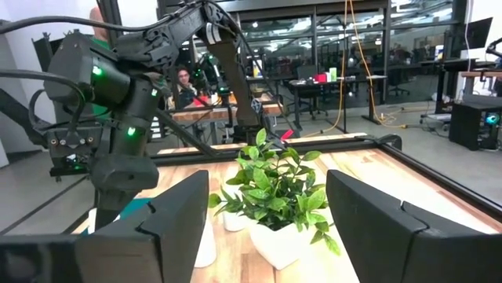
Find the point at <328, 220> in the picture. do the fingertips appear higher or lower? The fingertips are higher in the picture.
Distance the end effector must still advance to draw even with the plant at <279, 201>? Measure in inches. Estimated 6.3 in.
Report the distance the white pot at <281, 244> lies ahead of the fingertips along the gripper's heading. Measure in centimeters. 15.6 cm more.
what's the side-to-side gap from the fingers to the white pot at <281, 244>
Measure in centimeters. I'd say 2.9 cm right.
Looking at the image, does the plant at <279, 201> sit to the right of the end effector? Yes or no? Yes
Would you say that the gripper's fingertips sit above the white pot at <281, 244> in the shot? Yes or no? Yes.
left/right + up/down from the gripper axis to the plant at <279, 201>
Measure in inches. Move 1.0 in right and 4.5 in down.
